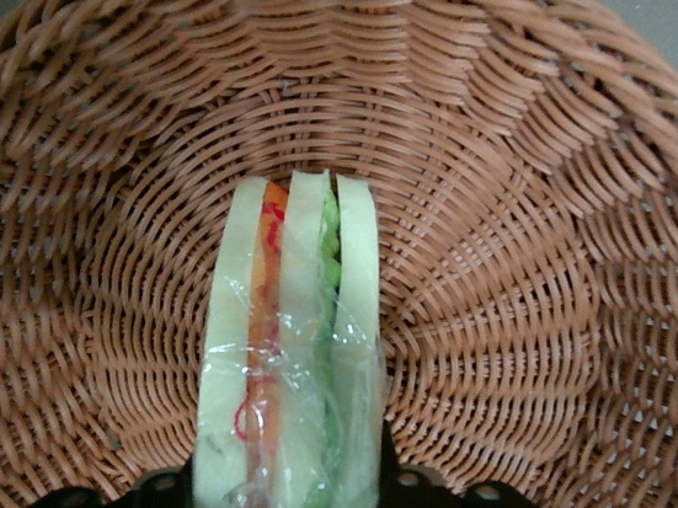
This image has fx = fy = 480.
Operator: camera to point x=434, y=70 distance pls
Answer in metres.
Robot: Close to 0.152m.
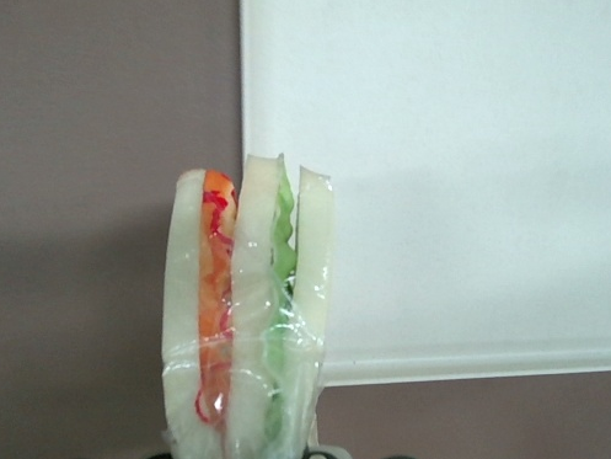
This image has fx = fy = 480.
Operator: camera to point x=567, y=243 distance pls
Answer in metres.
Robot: Close to 0.300m.
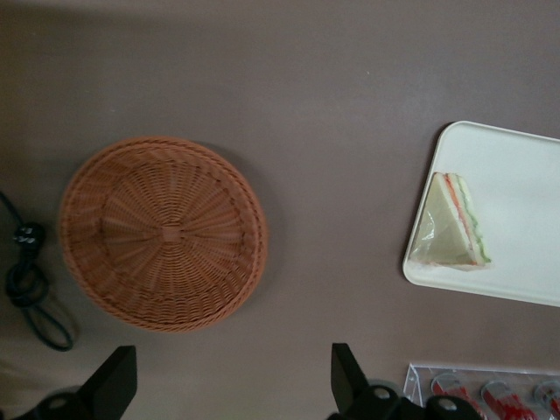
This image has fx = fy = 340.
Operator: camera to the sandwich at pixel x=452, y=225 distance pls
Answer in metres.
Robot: Close to 0.532m.
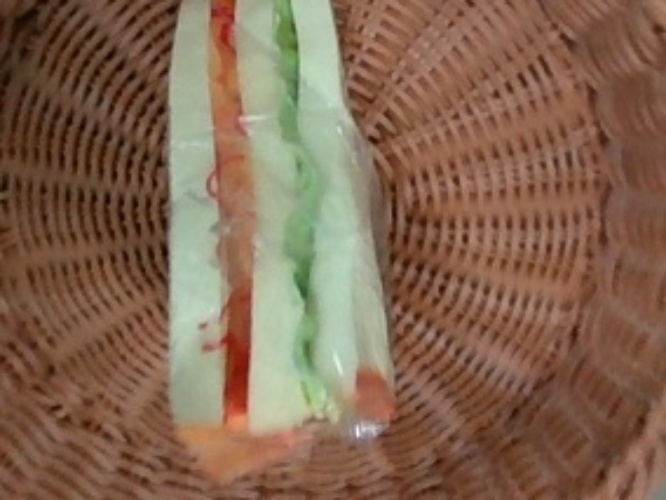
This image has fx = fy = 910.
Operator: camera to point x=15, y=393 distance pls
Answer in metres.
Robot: Close to 0.333m.
